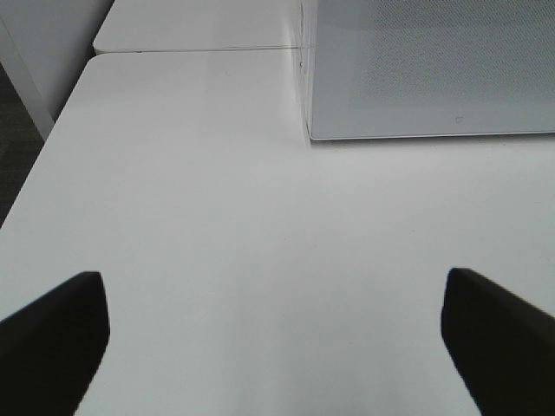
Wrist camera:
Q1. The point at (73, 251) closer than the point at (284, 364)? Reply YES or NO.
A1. NO.

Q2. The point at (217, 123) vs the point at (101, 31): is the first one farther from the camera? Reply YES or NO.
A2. NO.

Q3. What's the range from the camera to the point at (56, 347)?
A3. Looks like 9.5 cm.

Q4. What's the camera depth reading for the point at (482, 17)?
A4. 35.6 cm from the camera.

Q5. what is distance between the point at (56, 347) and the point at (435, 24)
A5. Straight line: 35.7 cm.

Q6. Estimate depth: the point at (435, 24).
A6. About 35.4 cm from the camera.

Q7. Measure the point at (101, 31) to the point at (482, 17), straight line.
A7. approx 55.1 cm

